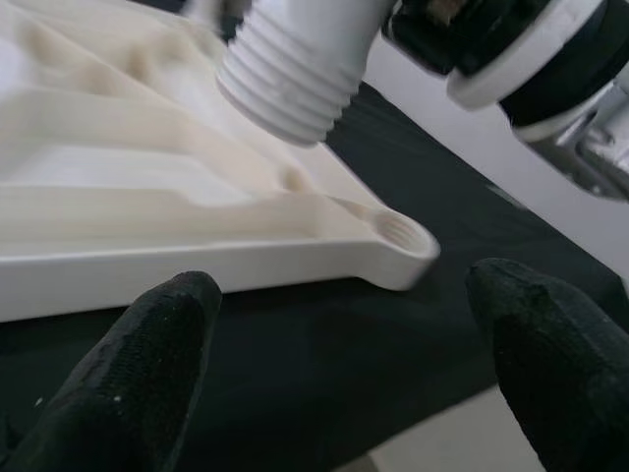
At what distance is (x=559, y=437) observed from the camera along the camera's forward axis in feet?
0.214

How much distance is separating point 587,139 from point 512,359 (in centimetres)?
10.5

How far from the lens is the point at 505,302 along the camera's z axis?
0.264ft

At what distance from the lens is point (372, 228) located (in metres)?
0.231

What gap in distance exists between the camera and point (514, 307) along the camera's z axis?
7.7 centimetres

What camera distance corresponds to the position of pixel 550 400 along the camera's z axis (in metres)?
0.067

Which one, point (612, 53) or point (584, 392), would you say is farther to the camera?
point (612, 53)

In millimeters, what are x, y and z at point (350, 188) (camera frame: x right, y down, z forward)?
(20, -30, 248)

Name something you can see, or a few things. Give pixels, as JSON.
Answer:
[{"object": "empty threaded corner socket", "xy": [398, 236]}]

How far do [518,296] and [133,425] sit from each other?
71 mm

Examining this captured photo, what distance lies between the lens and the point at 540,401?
0.230 ft

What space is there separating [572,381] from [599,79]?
0.101 meters

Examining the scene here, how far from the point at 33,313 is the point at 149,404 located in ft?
0.363

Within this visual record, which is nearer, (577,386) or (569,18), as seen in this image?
(577,386)

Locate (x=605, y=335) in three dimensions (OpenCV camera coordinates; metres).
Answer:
(0.046, 0.016, 0.063)

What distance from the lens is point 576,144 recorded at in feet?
0.470

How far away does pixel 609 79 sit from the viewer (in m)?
0.120

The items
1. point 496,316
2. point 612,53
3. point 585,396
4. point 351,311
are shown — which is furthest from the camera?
point 351,311
